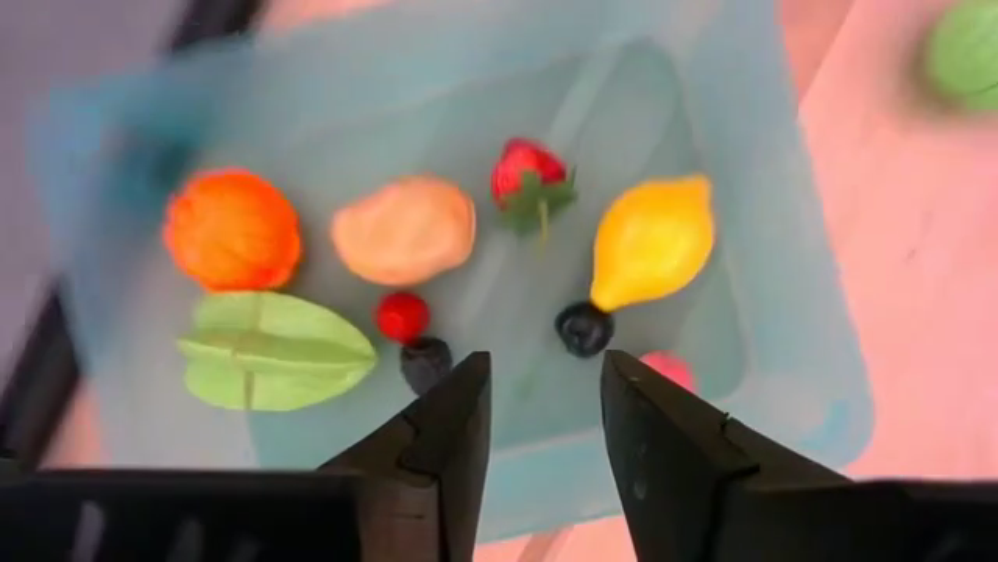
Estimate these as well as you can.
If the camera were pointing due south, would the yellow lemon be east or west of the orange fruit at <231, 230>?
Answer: West
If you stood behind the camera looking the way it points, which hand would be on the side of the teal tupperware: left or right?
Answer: Right
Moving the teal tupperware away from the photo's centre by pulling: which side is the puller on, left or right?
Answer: Right
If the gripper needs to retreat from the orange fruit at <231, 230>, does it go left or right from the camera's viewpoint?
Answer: Right
